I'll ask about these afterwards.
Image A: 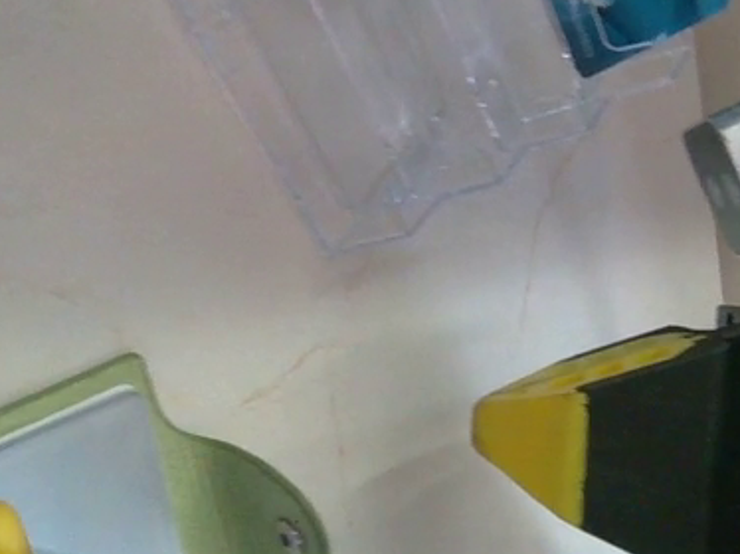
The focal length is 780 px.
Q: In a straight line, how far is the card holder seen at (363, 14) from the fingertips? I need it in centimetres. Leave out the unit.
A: 21.8
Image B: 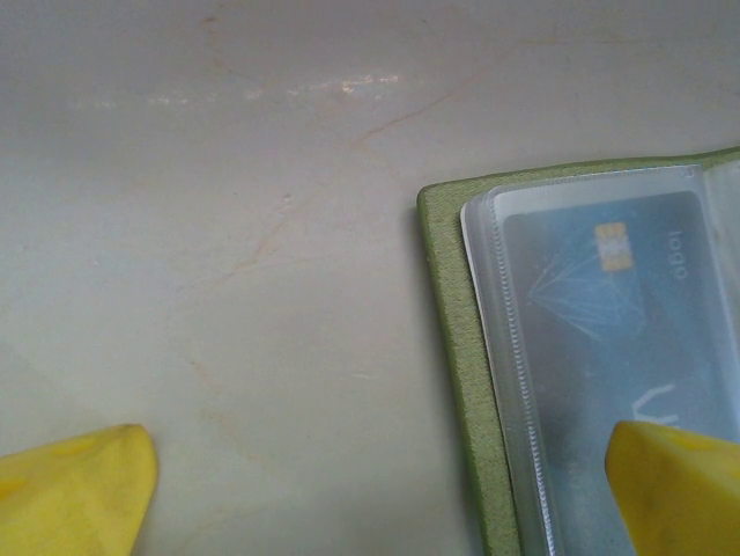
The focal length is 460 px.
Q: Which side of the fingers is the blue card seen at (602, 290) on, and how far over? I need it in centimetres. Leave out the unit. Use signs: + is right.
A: 5.2
